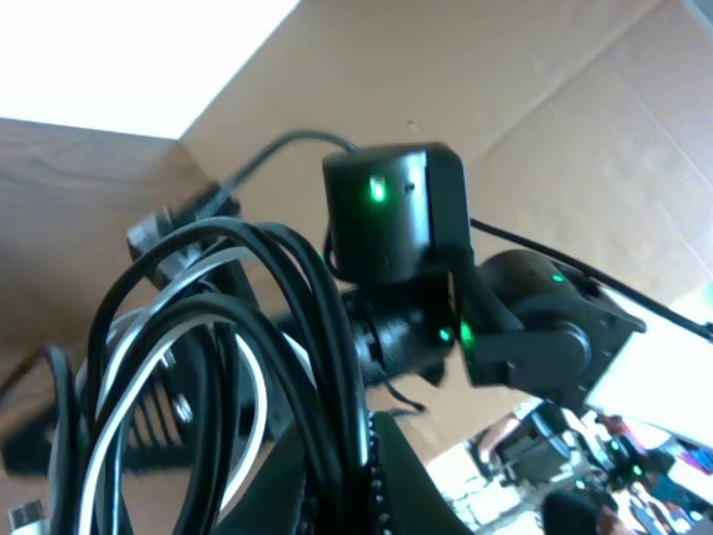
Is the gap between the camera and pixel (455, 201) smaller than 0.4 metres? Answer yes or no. Yes.
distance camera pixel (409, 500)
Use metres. The depth is 0.062 metres.
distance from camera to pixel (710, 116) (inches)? Pixel (710, 116) sits about 29.8 inches away.
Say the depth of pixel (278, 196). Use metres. I'd estimate 0.934 metres.
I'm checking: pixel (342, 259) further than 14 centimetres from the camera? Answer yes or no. Yes.
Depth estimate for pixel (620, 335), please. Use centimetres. 24.2 centimetres, roughly.
